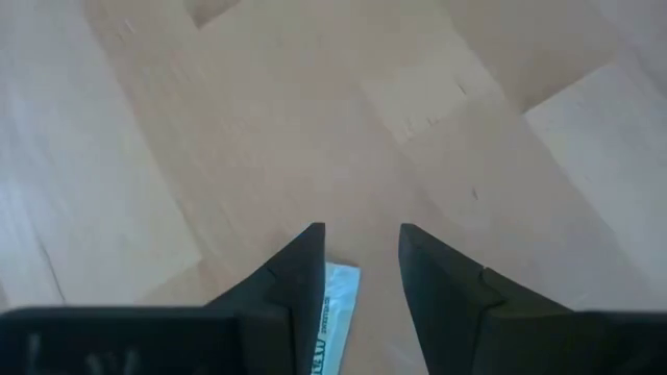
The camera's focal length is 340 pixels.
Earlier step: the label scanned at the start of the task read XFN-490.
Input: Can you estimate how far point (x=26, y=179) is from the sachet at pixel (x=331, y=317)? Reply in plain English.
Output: The vector from the sachet at pixel (x=331, y=317) to point (x=26, y=179) has a length of 15.6 cm.
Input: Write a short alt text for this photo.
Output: Robot gripper above a pale packet on a wooden surface
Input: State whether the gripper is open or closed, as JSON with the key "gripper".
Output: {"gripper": "open"}
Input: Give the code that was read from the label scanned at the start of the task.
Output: XFN-490
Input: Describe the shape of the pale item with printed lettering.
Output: Long, narrow strip
